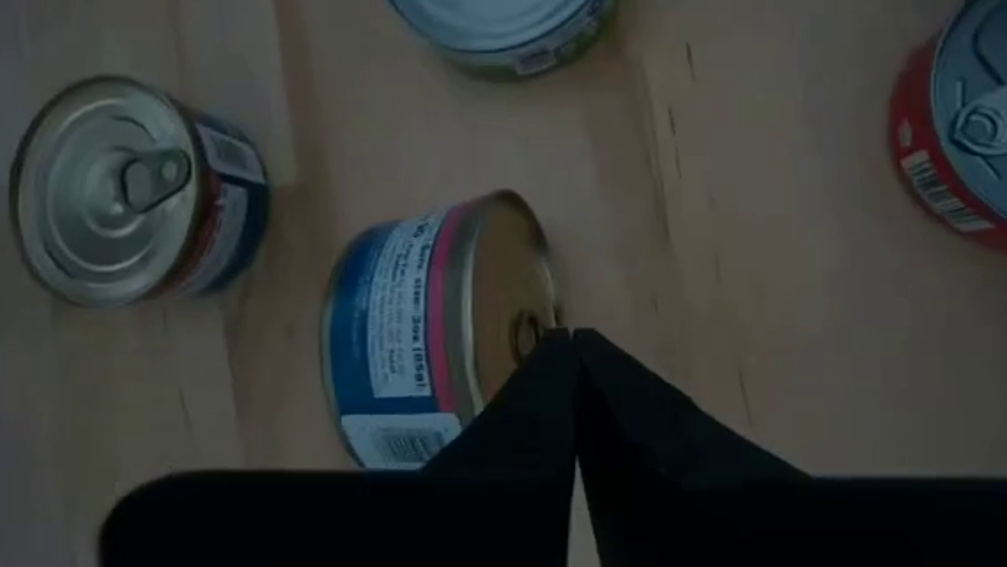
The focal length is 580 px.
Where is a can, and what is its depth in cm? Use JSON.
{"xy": [140, 183], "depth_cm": 20.6}
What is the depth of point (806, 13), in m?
0.19
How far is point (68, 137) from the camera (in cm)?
21.4
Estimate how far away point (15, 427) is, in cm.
26.6
